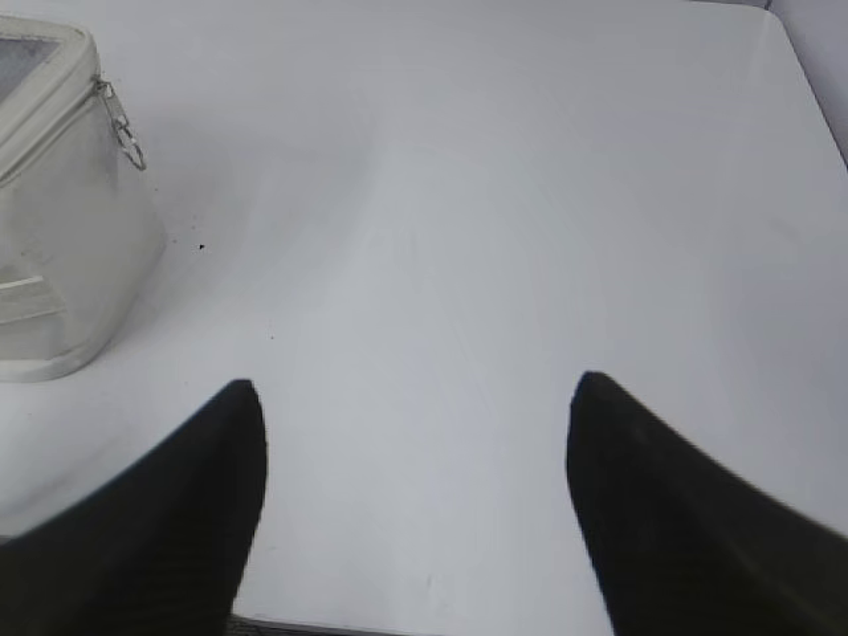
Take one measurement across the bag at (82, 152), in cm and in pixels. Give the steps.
Physical size ≈ 19.0 cm
Edges: (82, 29), (82, 366)
Apparent size = 366 - 29 = 337 px
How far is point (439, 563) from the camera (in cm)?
32.8
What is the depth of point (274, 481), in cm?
35.1
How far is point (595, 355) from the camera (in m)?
0.400
